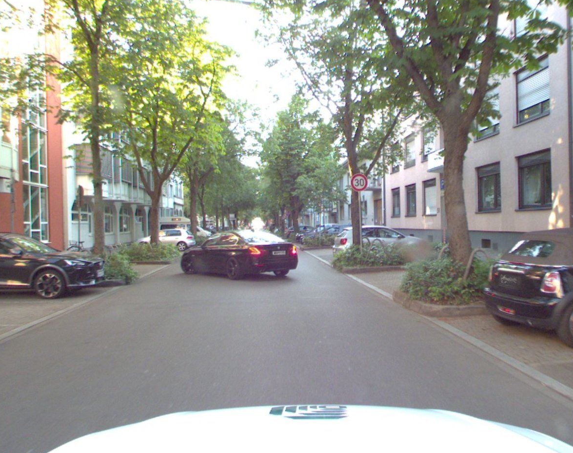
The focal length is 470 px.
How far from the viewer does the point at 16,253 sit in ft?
36.5

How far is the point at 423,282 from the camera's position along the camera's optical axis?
853cm

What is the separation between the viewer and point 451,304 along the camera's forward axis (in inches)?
302

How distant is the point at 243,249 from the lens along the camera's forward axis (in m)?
13.6

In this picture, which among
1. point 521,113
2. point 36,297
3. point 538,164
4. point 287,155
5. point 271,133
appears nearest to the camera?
point 36,297

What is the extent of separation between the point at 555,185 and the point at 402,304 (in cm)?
892

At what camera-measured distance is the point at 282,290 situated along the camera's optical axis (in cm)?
1095

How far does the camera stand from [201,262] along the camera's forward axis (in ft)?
51.1

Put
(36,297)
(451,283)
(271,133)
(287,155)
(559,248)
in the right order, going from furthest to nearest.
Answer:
(287,155) > (271,133) > (36,297) > (451,283) > (559,248)

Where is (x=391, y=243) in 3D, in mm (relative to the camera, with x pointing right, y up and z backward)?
(4207, -648, -18570)

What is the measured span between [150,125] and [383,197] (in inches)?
798

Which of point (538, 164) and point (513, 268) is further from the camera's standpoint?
point (538, 164)

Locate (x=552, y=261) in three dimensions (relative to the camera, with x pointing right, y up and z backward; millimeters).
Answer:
(3317, -428, -5761)

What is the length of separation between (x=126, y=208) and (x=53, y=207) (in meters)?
14.1

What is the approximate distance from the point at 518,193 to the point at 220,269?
1102 centimetres

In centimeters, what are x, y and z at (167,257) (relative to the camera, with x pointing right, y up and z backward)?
(-520, -133, -2108)

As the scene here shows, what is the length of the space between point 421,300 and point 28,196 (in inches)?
816

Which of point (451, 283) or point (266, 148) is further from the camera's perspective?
point (266, 148)

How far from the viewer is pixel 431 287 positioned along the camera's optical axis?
827cm

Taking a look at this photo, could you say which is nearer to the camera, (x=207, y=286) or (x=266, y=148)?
(x=207, y=286)

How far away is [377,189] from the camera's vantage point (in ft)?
121

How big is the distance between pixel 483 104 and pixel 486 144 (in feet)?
39.8

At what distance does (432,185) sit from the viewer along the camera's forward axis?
83.6 ft
